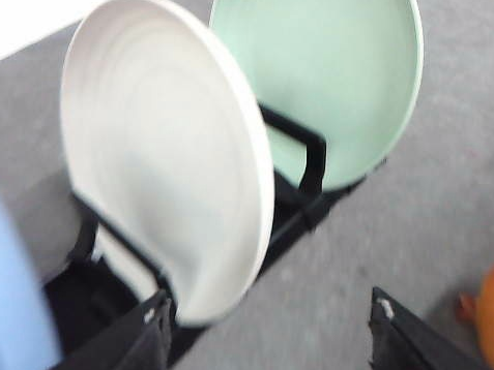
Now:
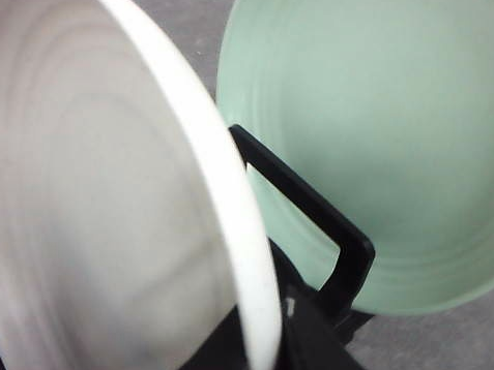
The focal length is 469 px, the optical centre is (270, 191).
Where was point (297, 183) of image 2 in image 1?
[273, 111]
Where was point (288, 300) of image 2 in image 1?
on the gripper
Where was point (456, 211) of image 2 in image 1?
[373, 108]
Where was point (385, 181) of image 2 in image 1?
[330, 102]
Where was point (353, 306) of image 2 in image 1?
[323, 185]
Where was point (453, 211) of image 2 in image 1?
[371, 109]
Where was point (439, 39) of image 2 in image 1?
[343, 4]
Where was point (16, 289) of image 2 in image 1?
[108, 206]
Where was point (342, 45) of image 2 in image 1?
[286, 21]
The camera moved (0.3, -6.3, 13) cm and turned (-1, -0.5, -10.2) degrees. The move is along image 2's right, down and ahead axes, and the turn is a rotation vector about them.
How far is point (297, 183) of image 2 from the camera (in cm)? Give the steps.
Match in image 1: (273, 111)
Lens distortion: small
Corrected for the turn = (273, 111) rotated by (1, 0.5, 10.2) degrees = (292, 105)
Parallax in y = 105 - 183 = -78 px
Pixels from centre = 105 - 191 = -86 px
Depth = (focal length * move down - pixels from centre * move ahead) / parallax = (469 * (-6.3) - (-86) * 13) / (-78) = (-2954.7 - (-1118)) / (-78) = -1836.7 / (-78) = 23.5 cm
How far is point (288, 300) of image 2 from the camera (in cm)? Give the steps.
Match in image 1: it moves with the camera, so can't triangulate
Depth ~ 11.7 cm
